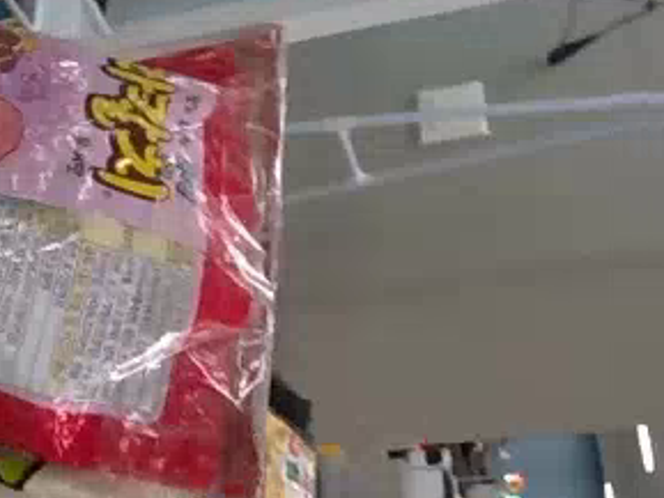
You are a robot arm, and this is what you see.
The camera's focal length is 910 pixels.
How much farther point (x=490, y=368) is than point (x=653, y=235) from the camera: 238 millimeters.
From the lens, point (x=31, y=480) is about 253 millimeters away.
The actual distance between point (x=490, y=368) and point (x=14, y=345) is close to 1628 millimeters.
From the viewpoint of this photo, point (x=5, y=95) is 272 millimeters away.
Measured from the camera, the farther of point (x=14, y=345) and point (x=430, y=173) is point (x=430, y=173).
